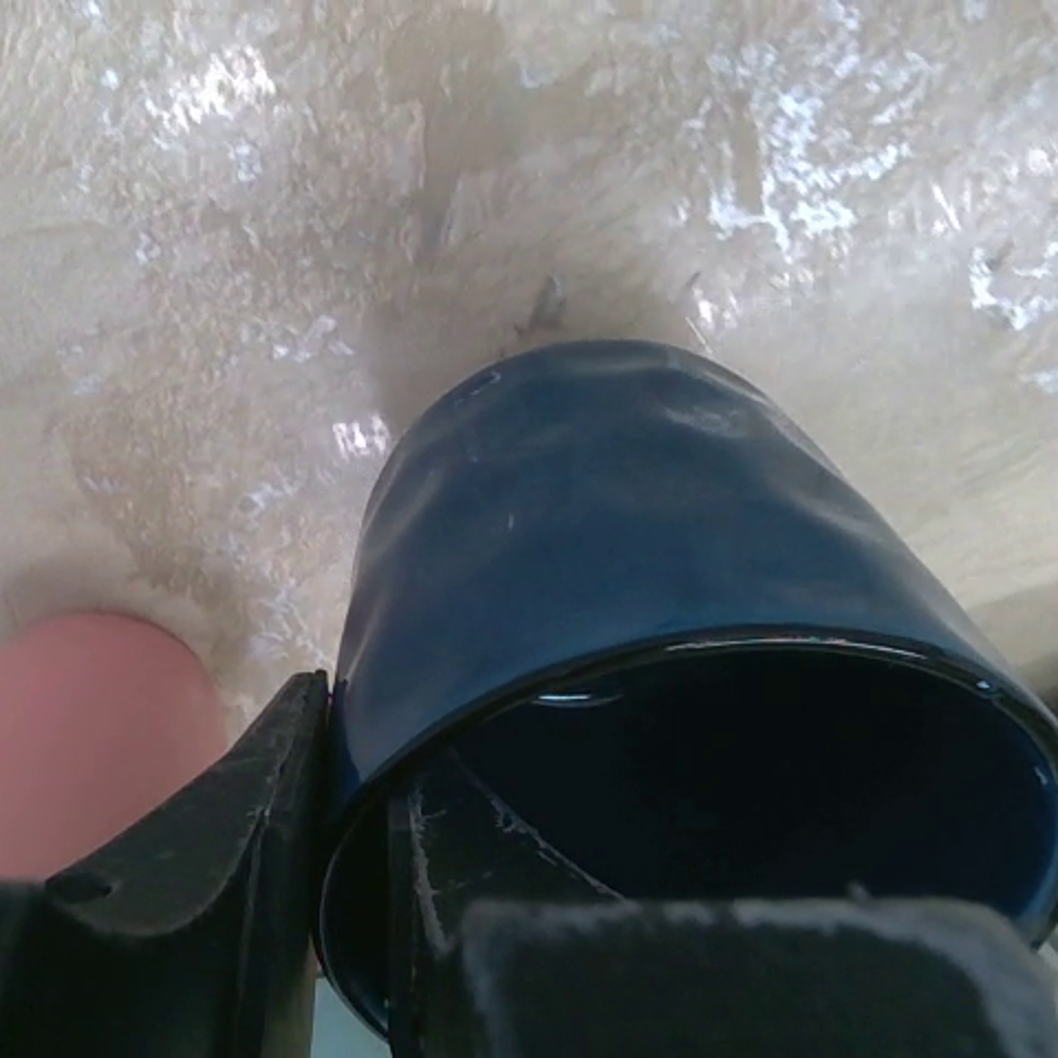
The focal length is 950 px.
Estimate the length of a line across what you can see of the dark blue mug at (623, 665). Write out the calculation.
Actual span ≈ 7.3 cm
Edges: (333, 704), (969, 619)
Span in pixels = √((969 - 333)² + (704 - 619)²) = 642 px
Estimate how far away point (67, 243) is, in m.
0.182
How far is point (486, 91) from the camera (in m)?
0.167
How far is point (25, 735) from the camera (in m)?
0.186
